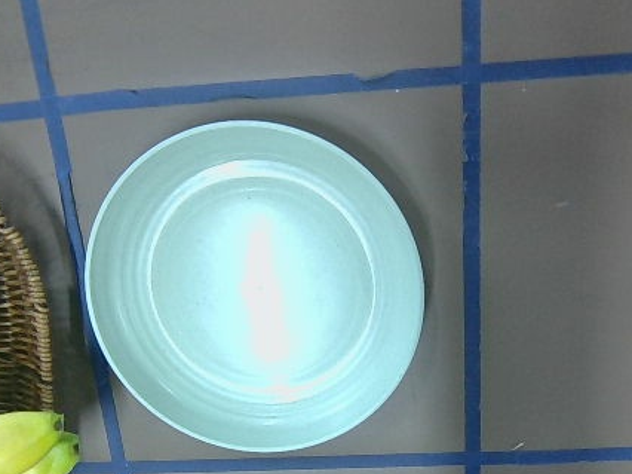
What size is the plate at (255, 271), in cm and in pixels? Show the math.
Actual size ≈ 19.5 cm
Edges: (85, 286), (423, 286)
Apparent size = 423 - 85 = 338 px
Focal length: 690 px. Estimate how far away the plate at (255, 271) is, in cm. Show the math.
Distance = focal length · actual size / apparent size = 690 · 19.5 / 338 = 39.8 cm
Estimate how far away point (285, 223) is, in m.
0.40
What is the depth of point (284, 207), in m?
0.40
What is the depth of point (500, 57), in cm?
37.0
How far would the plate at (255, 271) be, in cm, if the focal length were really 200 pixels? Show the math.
Distance = focal length · actual size / apparent size = 200 · 19.5 / 338 = 11.5 cm
